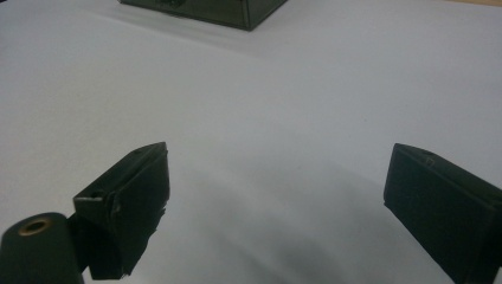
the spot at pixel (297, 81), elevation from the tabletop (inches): 0.0
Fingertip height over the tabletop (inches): 1.8
